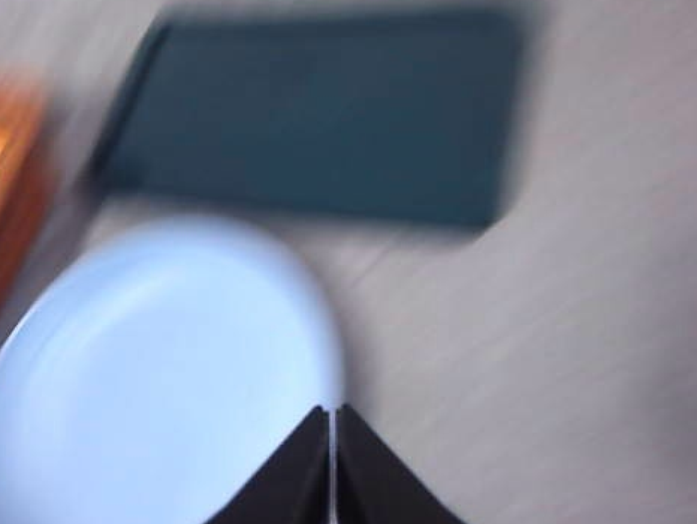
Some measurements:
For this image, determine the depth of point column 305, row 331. Approx. 342 millimetres
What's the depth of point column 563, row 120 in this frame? Approx. 350 millimetres
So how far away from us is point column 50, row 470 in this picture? Approx. 346 millimetres
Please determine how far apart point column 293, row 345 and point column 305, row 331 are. Approx. 9 millimetres
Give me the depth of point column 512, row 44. Approx. 375 millimetres
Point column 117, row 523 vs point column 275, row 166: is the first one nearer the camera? Yes
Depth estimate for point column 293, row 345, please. Approx. 340 millimetres
